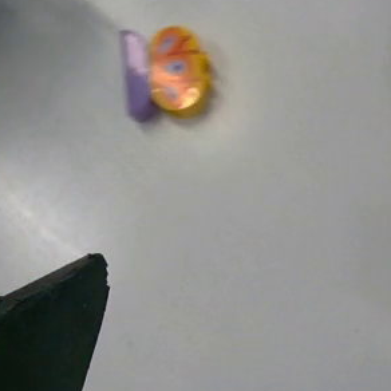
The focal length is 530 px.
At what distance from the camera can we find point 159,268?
1.376ft

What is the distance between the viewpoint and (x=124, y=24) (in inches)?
17.04

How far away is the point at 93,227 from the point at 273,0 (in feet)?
0.75

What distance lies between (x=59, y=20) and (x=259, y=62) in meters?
0.16

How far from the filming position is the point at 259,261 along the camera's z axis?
410mm

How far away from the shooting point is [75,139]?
0.43 meters

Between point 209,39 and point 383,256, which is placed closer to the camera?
point 383,256

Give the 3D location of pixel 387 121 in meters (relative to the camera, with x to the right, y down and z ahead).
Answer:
(0.152, -0.059, 0.402)

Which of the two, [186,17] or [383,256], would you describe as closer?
[383,256]

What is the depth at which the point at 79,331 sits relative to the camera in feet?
0.44

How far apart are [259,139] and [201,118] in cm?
4.9

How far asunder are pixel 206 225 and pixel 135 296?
78 mm

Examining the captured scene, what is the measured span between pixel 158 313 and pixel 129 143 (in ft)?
0.44

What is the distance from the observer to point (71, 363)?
13.0 centimetres

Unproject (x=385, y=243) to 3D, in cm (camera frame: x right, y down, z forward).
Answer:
(14.9, 3.7, 39.8)

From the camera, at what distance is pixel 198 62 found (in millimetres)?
392

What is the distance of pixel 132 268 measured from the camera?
422 millimetres

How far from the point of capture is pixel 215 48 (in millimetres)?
422

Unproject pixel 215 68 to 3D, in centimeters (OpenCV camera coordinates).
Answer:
(1.6, -10.0, 42.2)

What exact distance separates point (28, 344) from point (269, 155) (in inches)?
12.70
